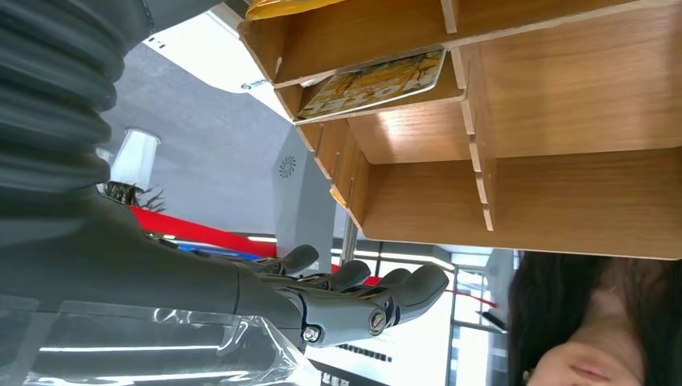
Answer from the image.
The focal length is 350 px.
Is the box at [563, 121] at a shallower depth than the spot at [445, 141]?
yes
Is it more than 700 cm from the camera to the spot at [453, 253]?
no
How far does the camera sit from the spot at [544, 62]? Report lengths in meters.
0.175 m
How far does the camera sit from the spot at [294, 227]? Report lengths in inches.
47.2 in
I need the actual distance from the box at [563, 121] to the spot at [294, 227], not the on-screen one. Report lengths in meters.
1.053 m
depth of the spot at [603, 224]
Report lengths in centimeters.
19.3 cm
